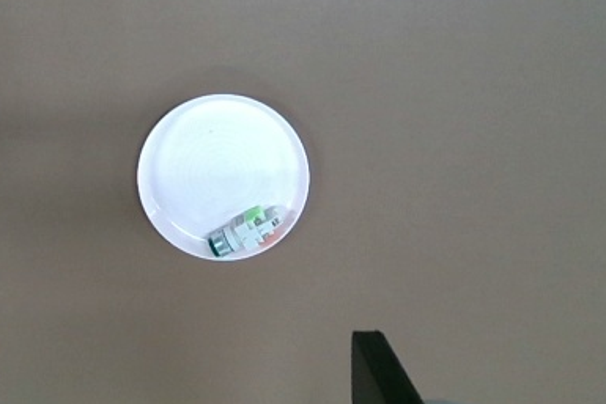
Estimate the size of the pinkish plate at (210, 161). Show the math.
Real size ≈ 18.6 cm
Edge pixels: (137, 178), (309, 178)
Apparent size = 309 − 137 = 172 px
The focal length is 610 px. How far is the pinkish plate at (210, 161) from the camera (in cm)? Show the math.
Depth = focal length × real size ÷ apparent size = 610 × 18.6 ÷ 172 = 66.0 cm
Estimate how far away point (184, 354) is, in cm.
71.2
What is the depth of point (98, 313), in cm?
70.6
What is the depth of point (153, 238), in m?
0.689
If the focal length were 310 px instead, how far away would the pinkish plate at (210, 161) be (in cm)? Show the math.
Depth = focal length × real size ÷ apparent size = 310 × 18.6 ÷ 172 = 33.5 cm
